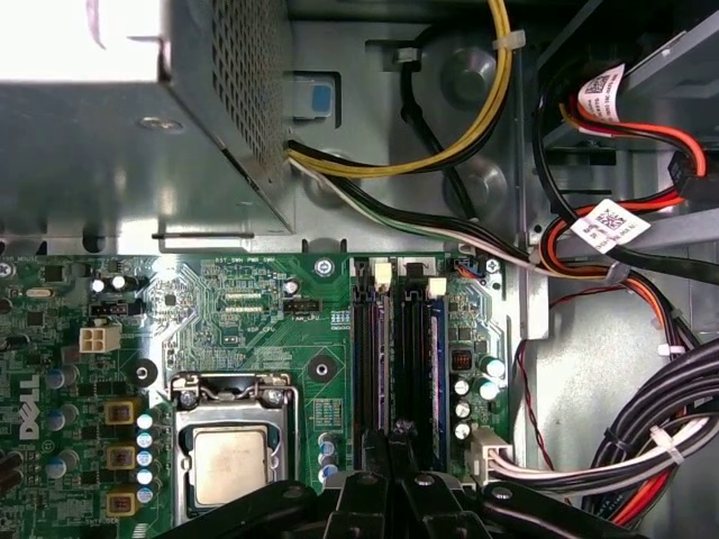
Q: Can you tell me whether the surface at (707, 319) or the surface at (583, 259) is closer to the camera?
A: the surface at (707, 319)
Q: Kindly provide the distance between the green motherboard at (260, 316) and the square silver processor socket at (229, 460).
A: 6.0 centimetres
Q: the green motherboard at (260, 316) further than 28 centimetres from cam
(Y/N)
A: N
Q: How far apart, point to point, are the surface at (479, 446) and the surface at (583, 259)?
A: 8.6 centimetres
Q: At what distance from the camera does the square silver processor socket at (229, 460) appear?
A: 18.1 centimetres
